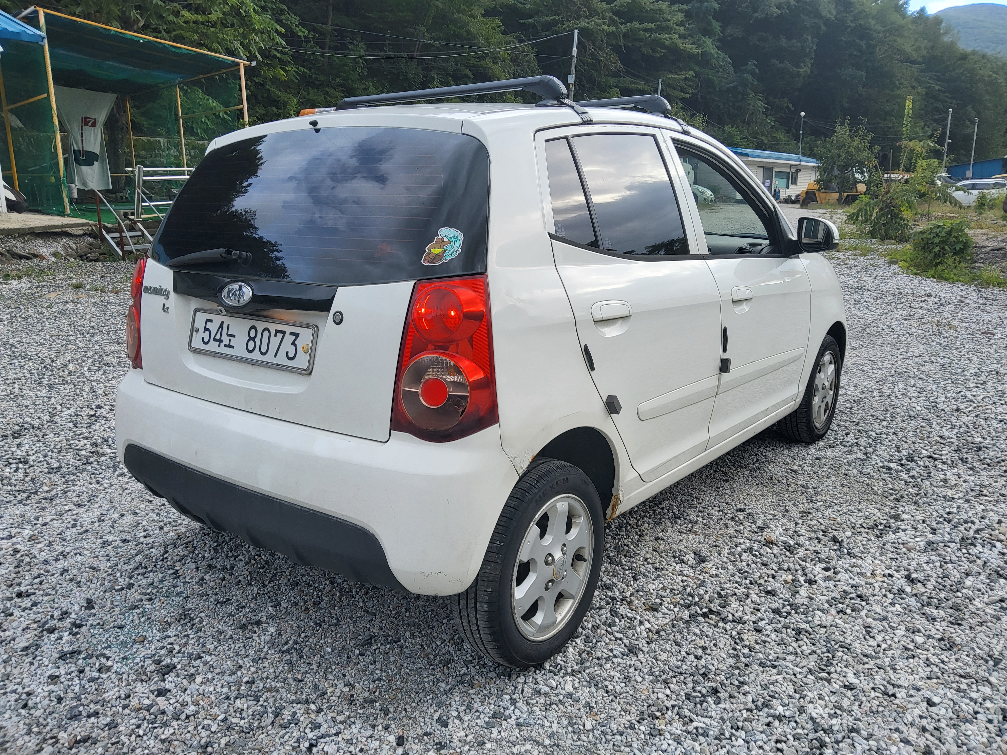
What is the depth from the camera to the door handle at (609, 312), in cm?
199.8
